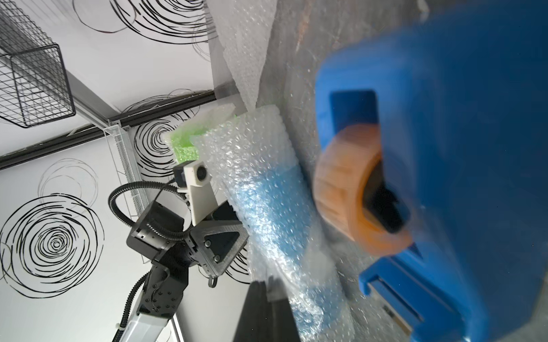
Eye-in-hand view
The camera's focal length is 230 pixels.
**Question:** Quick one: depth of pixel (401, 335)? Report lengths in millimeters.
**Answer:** 189 mm

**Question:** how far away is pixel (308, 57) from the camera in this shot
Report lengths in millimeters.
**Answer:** 173 mm

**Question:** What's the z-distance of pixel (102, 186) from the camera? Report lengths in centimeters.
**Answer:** 79.6 cm

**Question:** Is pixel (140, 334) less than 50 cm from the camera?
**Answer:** Yep

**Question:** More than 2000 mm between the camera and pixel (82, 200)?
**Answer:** Nope

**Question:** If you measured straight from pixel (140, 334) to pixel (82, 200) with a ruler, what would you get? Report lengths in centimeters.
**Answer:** 63.6 cm

